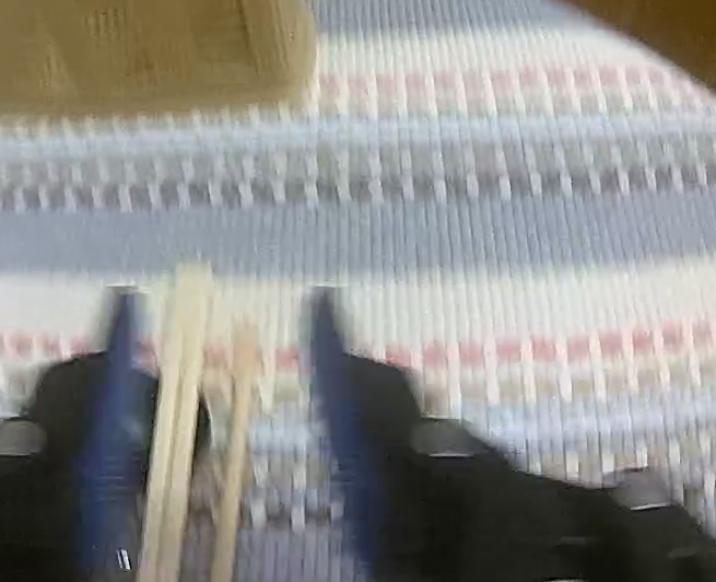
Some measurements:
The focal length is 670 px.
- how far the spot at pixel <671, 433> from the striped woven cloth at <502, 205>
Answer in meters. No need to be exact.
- 0.11 m
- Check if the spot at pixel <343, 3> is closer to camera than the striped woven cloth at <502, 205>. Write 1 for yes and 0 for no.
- 0
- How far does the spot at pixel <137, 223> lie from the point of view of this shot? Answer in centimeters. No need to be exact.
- 26 cm
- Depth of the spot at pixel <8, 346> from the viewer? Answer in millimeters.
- 237 mm
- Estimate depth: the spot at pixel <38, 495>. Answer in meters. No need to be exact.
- 0.07 m
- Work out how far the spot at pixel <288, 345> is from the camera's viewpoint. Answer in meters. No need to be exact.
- 0.24 m
